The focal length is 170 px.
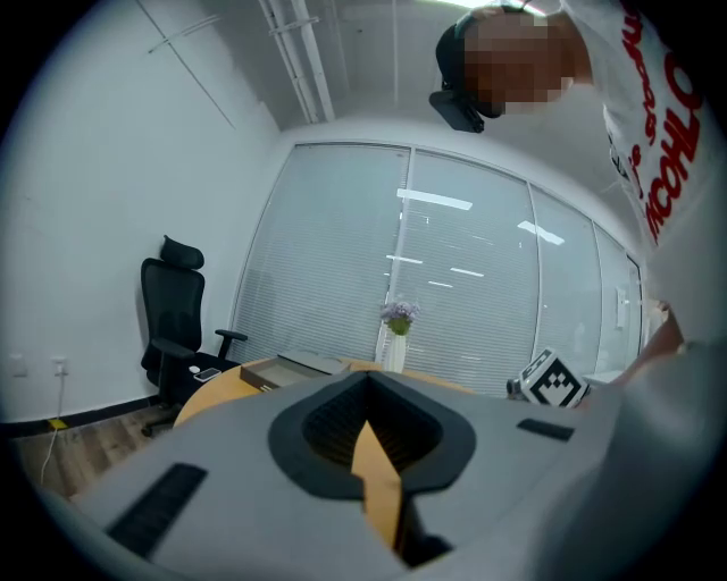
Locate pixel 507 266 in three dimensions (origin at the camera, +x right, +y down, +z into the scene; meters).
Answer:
(0.924, -0.160, 0.917)

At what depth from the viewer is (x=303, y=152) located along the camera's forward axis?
3.803 ft

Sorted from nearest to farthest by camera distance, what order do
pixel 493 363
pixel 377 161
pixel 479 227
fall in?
1. pixel 493 363
2. pixel 479 227
3. pixel 377 161

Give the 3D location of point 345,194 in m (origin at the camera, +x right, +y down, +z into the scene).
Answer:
(-0.123, -0.656, 1.076)

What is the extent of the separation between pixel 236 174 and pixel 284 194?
0.42 m

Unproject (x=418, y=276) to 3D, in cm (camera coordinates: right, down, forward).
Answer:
(31.7, -8.5, 96.9)

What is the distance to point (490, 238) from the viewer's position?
0.95m

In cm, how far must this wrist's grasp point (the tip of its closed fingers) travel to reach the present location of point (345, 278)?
92.0

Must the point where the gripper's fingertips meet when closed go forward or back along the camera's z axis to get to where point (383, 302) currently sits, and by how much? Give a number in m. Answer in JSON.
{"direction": "forward", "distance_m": 0.869}

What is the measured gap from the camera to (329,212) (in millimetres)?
1071

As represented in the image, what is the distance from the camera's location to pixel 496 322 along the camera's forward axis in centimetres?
88.6

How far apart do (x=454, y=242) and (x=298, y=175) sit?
1.23 metres

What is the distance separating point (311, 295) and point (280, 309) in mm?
237

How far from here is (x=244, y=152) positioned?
95.1cm

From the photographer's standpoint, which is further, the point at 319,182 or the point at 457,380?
the point at 319,182

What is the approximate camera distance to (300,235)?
3.520ft

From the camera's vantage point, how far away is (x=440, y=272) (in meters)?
0.96

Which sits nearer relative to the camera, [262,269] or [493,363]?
[493,363]

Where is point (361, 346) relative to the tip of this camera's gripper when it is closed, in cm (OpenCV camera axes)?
(-2.1, 27.0, 85.3)

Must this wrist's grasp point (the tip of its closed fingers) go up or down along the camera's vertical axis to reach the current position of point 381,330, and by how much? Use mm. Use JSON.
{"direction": "down", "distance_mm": 173}

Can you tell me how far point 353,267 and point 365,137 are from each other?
42.79 inches

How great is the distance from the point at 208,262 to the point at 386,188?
1343 mm

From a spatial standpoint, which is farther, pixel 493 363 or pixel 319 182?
pixel 319 182

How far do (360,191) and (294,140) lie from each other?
0.89m

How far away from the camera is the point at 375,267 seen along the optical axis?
100.5cm

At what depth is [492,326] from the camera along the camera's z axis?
0.89 meters

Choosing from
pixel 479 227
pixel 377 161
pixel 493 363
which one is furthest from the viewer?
pixel 377 161
